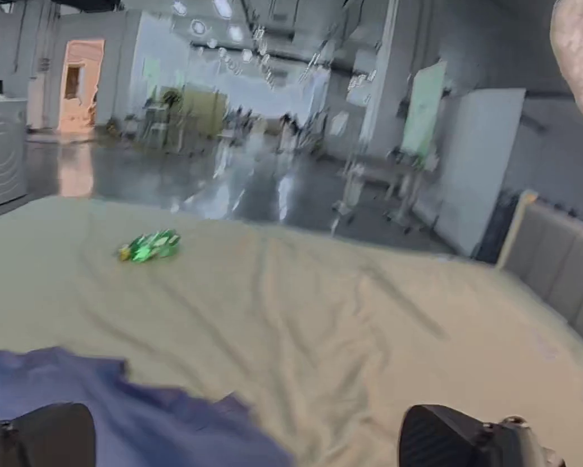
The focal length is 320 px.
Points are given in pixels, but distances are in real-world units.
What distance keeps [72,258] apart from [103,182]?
116.89 inches

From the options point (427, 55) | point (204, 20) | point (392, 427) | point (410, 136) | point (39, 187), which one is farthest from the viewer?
point (204, 20)

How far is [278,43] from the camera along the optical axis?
6.703 metres

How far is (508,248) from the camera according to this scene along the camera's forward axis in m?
1.290

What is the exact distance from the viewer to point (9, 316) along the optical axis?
41.2 cm

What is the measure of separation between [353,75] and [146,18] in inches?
186.60

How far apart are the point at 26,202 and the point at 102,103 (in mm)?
4918

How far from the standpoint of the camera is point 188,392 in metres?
0.399

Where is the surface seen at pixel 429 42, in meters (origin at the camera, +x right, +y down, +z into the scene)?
(2.828, -3.783, 5.343)

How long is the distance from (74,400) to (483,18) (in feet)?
29.628

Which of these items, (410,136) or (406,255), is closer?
(406,255)

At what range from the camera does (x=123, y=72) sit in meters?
5.634

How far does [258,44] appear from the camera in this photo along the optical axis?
6.627 m

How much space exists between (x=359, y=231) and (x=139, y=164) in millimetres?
3099

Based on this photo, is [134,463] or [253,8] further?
[253,8]

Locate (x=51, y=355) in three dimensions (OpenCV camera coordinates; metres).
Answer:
(-0.360, 0.182, 0.367)

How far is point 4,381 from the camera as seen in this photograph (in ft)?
0.955

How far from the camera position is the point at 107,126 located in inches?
230.57

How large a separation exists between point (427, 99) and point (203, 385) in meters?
4.557

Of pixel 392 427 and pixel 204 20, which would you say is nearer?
pixel 392 427

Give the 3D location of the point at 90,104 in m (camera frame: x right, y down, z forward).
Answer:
(-4.319, -2.961, 5.797)

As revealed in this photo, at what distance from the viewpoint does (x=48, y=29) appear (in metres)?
4.719

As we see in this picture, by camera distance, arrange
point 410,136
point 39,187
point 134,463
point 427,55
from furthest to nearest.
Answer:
1. point 427,55
2. point 410,136
3. point 39,187
4. point 134,463
